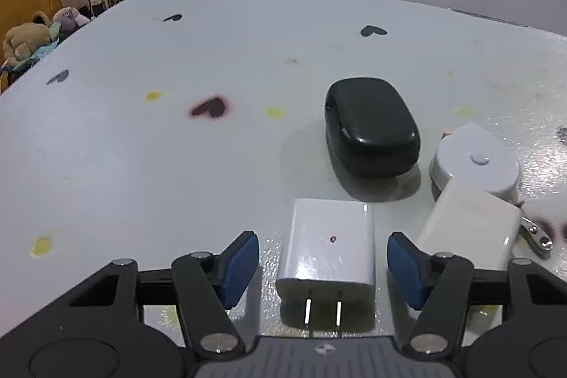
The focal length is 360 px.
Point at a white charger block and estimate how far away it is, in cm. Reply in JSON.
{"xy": [328, 254], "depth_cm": 14.2}
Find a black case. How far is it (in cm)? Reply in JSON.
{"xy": [373, 134], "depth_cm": 19.2}
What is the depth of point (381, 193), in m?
0.201
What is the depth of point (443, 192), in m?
0.168
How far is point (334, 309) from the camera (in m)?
0.149
